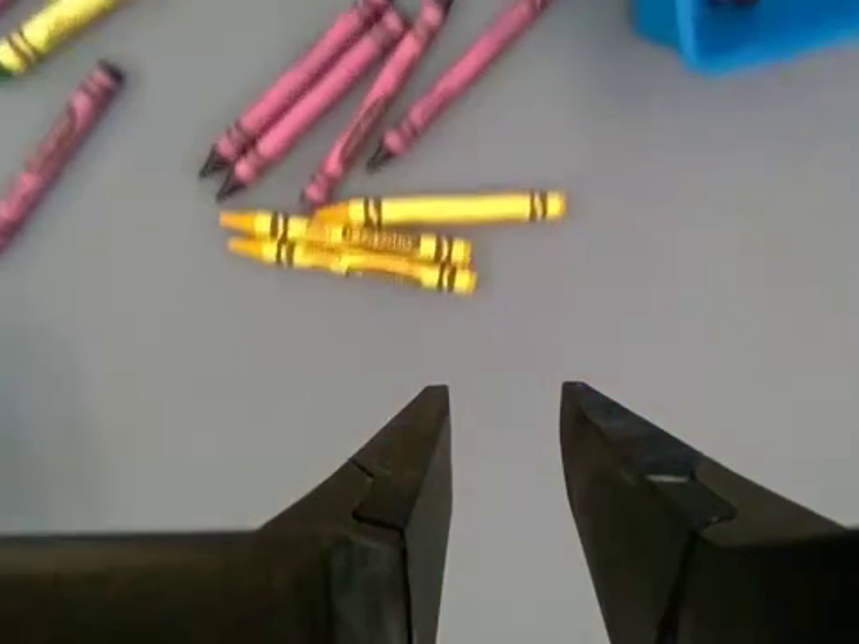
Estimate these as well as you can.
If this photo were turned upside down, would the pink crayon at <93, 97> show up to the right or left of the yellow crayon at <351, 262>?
right
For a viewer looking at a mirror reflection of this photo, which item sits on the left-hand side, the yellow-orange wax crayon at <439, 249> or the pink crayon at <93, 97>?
the yellow-orange wax crayon
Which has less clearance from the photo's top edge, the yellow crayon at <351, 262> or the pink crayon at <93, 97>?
the pink crayon
